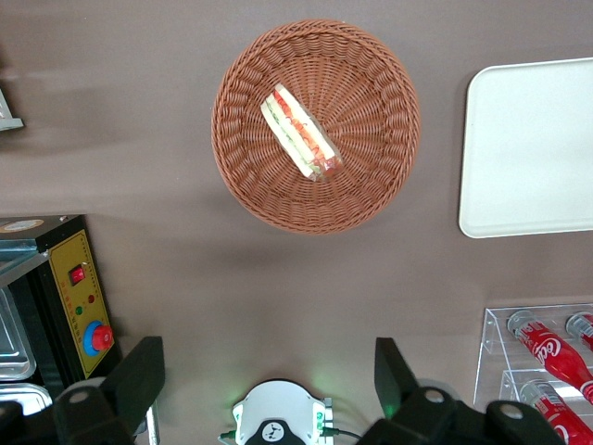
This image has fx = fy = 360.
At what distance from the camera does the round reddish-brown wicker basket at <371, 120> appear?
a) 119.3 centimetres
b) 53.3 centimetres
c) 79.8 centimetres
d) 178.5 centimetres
b
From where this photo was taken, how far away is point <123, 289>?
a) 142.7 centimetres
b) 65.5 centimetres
b
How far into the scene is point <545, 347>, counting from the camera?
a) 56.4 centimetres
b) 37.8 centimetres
a
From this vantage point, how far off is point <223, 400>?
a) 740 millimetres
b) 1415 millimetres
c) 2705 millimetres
a
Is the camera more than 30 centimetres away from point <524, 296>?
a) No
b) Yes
b
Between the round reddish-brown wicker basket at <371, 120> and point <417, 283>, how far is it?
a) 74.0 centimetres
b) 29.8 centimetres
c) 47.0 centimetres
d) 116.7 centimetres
b
